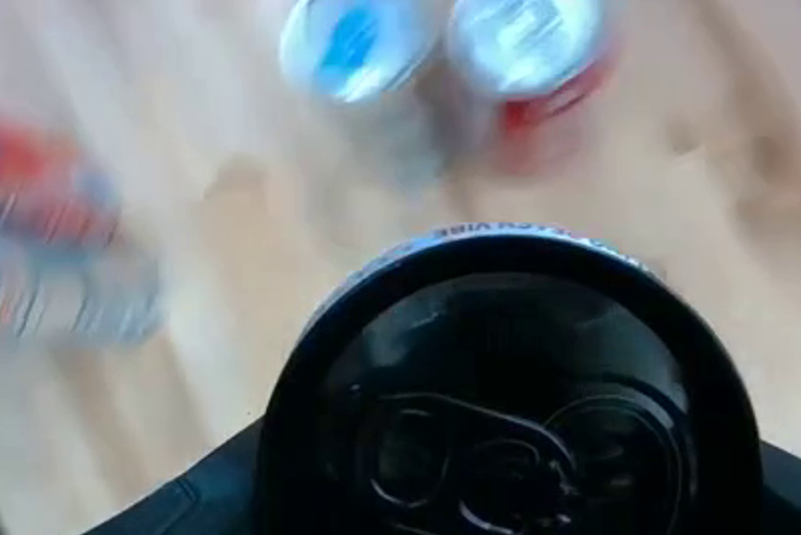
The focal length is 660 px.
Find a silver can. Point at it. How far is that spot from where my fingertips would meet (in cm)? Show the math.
Where the fingertips would meet: at (502, 434), depth ≈ 10.9 cm
Silver can: at (529, 39), depth ≈ 23.8 cm
Ahead = object depth - fingertip depth = 23.8 - 10.9 = 12.9 cm
Right of the fingertips ≈ 2.2 cm
Down from the fingertips ≈ -12.2 cm
Distance = √(ahead² + right² + down²) = √(12.9² + 2.2² + (-12.2)²) = 17.9 cm
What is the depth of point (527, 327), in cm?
7.2
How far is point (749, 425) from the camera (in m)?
0.072
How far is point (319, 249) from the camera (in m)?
0.369
